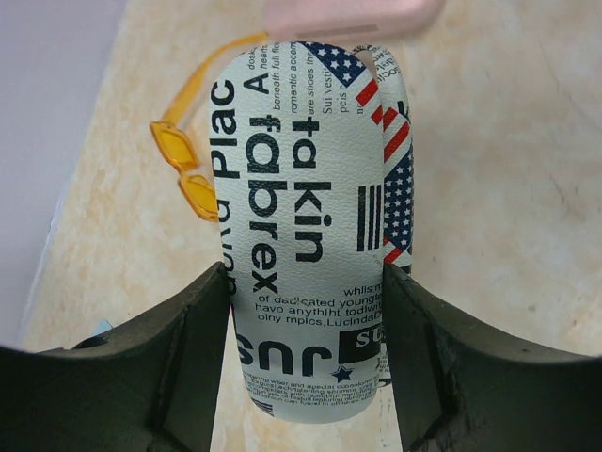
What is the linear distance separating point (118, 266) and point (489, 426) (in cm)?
49.1

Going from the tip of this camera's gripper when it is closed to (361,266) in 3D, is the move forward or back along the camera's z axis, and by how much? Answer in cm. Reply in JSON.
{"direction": "back", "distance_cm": 2.0}

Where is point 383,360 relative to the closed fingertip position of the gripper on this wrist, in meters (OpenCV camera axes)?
(0.032, 0.037, 0.005)

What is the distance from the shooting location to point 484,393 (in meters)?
0.062

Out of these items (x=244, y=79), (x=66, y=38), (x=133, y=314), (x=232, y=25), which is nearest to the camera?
(x=244, y=79)

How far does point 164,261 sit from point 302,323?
326 mm

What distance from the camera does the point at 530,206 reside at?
226mm

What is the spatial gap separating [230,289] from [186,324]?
0.149 feet

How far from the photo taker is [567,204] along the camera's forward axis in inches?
8.48

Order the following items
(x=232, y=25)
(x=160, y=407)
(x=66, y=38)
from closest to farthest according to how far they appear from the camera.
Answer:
(x=160, y=407) < (x=232, y=25) < (x=66, y=38)

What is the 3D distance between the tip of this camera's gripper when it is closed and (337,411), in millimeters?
60

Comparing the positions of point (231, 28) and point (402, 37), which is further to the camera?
point (231, 28)

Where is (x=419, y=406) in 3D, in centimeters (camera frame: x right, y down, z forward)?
(3.1, 4.8, 9.8)

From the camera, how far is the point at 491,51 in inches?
9.74

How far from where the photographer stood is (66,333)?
1.739 feet

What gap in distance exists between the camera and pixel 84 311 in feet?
1.666

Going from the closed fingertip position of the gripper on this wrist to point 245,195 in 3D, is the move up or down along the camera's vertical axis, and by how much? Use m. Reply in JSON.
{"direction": "up", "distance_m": 0.030}

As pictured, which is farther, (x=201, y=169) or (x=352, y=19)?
(x=201, y=169)

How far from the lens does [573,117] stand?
0.715 feet

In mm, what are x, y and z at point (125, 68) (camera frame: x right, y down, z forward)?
(-255, -223, 514)

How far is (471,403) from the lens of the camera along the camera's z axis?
67mm

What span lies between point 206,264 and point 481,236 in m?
0.262

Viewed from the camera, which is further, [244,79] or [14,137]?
[14,137]

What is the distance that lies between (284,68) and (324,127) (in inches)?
0.86

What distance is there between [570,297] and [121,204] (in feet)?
1.591

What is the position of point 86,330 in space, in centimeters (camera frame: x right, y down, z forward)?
(-30.3, 14.2, 50.1)

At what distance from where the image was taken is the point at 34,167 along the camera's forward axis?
53.5cm
